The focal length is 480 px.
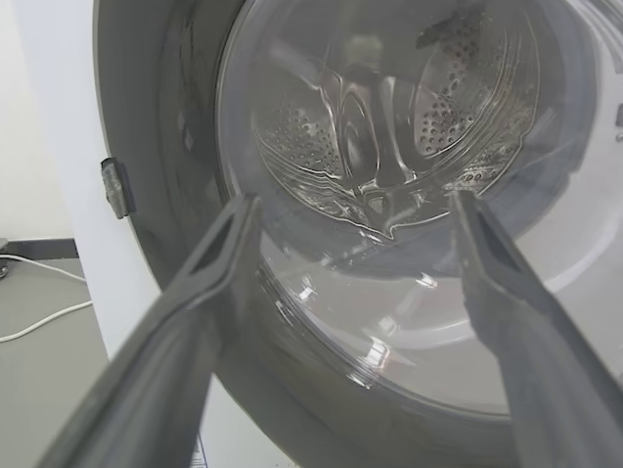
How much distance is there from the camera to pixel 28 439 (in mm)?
766

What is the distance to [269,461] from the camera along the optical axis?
61.0 centimetres

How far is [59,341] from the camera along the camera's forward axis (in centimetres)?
94.6

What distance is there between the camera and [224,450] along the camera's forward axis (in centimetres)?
59.9

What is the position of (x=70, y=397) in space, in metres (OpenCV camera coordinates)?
(-0.370, 0.250, 0.814)

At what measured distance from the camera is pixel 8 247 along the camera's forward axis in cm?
115.8

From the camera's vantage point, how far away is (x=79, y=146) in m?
0.407

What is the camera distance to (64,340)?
0.944 metres

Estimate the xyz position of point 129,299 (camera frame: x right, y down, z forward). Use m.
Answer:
(-0.171, 0.060, 0.487)

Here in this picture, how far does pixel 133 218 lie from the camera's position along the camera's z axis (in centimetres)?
40.6

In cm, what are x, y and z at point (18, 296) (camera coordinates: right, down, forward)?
(-60.2, 12.5, 107.3)

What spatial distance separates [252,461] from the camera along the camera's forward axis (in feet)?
2.003
